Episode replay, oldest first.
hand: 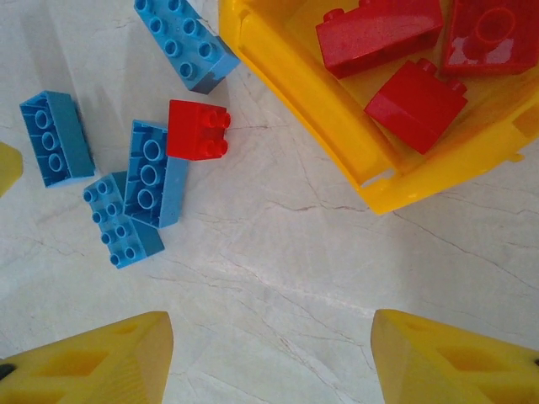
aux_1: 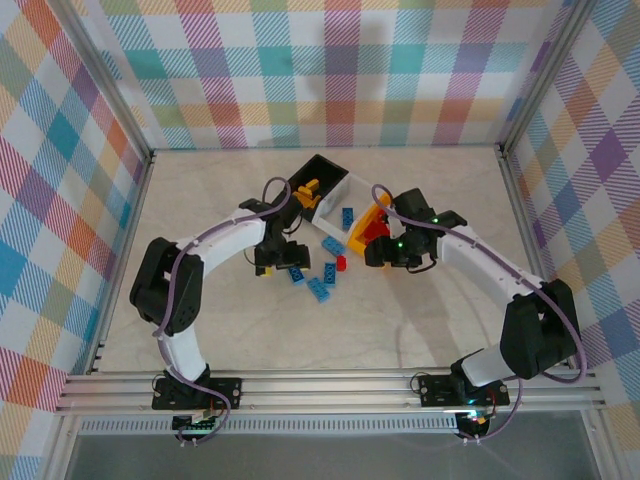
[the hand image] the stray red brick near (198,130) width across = 3.4cm
